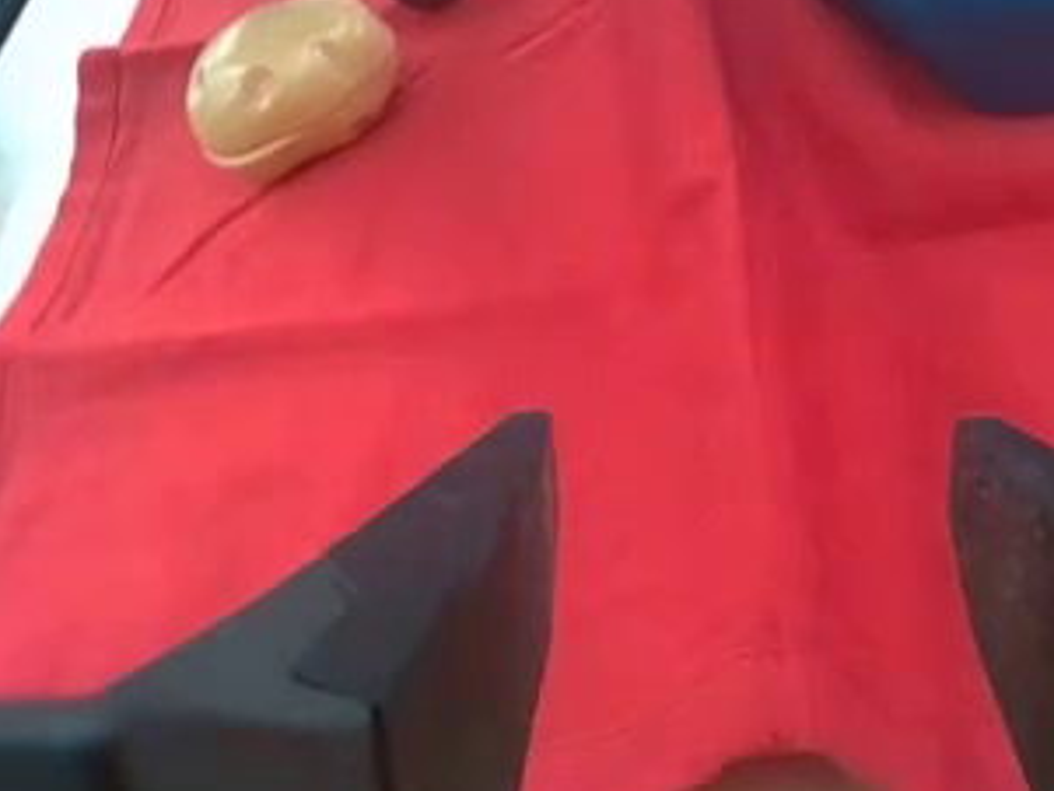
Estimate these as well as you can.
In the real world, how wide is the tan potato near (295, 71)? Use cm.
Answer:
Approximately 5.6 cm.
